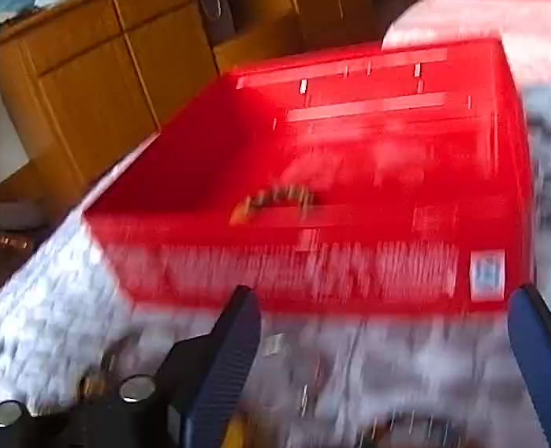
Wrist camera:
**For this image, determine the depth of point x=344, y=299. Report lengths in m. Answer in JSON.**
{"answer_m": 0.233}

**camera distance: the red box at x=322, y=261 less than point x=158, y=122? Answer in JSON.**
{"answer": true}

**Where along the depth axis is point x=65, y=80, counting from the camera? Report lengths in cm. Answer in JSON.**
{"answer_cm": 150.5}

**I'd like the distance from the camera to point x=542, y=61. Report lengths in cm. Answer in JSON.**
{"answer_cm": 63.8}

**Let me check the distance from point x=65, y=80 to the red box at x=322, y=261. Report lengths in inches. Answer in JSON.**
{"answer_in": 61.7}

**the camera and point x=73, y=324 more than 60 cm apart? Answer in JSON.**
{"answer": false}

